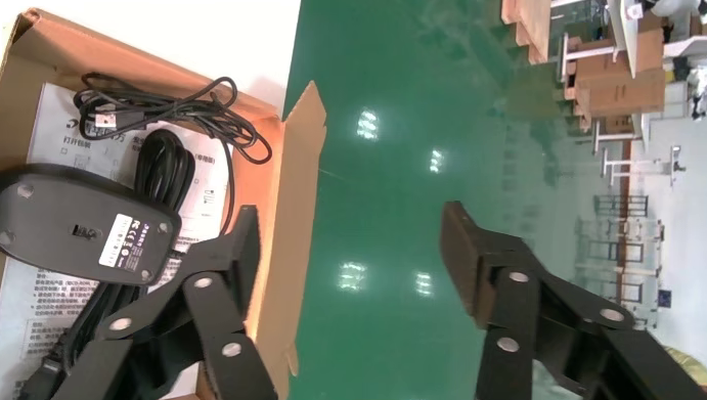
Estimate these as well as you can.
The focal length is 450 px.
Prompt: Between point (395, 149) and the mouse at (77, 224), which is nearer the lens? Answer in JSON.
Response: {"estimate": "mouse at (77, 224)"}

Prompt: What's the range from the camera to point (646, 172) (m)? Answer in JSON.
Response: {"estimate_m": 5.17}

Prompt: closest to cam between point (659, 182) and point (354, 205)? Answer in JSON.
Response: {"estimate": "point (354, 205)"}

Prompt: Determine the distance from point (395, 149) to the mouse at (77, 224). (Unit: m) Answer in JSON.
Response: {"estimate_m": 1.92}

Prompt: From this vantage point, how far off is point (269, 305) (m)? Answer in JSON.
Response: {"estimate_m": 0.37}

